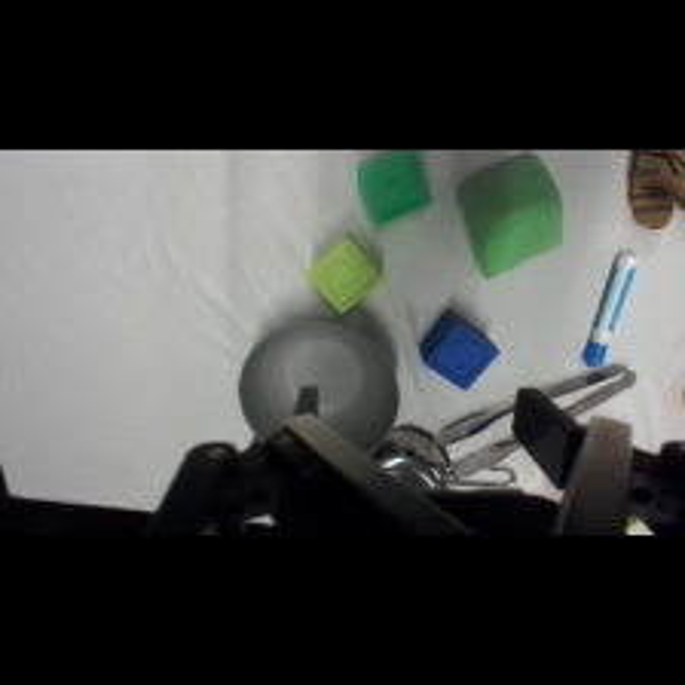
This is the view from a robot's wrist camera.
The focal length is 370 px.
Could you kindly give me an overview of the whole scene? Several objects are spread over a white, cloth-like surface, including a grey bowl, some green and blue blocks, a marker and metal tongs. A shiny metal item sits near the bowl, and a brown striped object is partly visible in the upper right corner. Dark gripper parts reach in from the bottom of the view.
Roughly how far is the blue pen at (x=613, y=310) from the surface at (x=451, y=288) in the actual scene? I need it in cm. 16.5cm.
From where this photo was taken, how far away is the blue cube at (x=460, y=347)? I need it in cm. 37.8cm.
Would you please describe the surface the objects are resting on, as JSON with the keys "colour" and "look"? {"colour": "white", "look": "slightly wrinkled, like cloth"}
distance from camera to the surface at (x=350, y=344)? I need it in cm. 43.1cm.
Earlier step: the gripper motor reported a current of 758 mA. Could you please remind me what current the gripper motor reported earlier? The gripper motor reported a current of 758 mA.
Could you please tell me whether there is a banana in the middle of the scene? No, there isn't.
